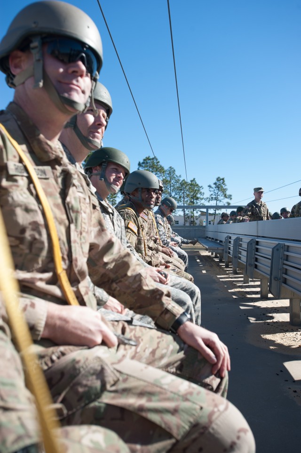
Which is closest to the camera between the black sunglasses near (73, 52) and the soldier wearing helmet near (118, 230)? The black sunglasses.
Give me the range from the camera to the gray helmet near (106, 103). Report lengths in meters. Approximately 2.31 m.
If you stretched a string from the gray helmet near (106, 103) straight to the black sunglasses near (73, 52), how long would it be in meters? Approximately 0.81 m.
